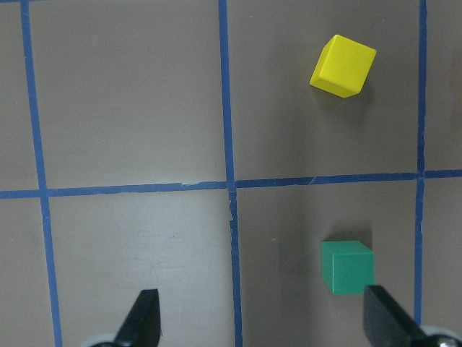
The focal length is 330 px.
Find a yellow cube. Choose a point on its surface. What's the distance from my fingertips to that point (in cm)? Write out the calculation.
Where the fingertips would meet: pixel (258, 294), depth ≈ 16.0 cm
Yellow cube: pixel (345, 61), depth ≈ 36.1 cm
Ahead = object depth − fingertip depth = 36.1 − 16.0 = 20.1 cm
Right of the fingertips ≈ 10.8 cm
Down from the fingertips ≈ -17.9 cm
Distance = √(ahead² + right² + down²) = √(20.1² + 10.8² + (-17.9)²) = 29.0 cm
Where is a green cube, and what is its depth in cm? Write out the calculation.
Position in the image: (347, 259)
Edge pixels: (322, 267), (374, 267)
Apparent span = 374 − 322 = 52 px
Actual span ≈ 6.2 cm
Depth = focal length × actual span ÷ apparent span = 330 × 6.2 ÷ 52 = 39.3 cm
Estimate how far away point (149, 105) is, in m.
0.415
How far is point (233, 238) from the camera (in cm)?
43.5
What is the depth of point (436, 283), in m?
0.443
